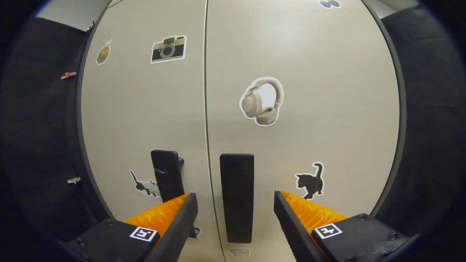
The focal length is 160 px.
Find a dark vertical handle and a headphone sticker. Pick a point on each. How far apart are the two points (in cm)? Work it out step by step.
Dark vertical handle: at (235, 206), depth: about 14.4 cm
Headphone sticker: at (264, 116), depth: about 15.3 cm
Offset in the image plane: about 10.8 cm
Depth offset = 15.3 - 14.4 = 0.9 cm
Distance = sqrt(offset in the image plane^2 + depth offset^2) = sqrt(10.8^2 + 0.9^2) = 10.8 cm
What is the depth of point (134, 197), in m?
0.193
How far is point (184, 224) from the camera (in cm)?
9.5
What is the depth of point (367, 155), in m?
0.139
